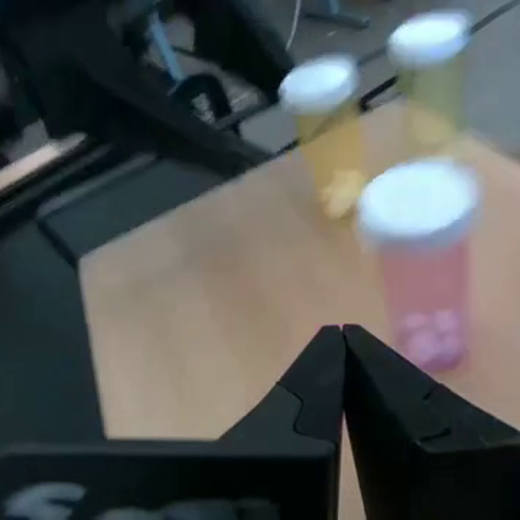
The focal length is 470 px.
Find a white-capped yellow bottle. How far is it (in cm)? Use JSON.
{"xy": [318, 85], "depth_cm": 16.5}
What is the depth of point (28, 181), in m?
0.62
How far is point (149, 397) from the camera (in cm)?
16.6
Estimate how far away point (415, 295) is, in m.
0.12
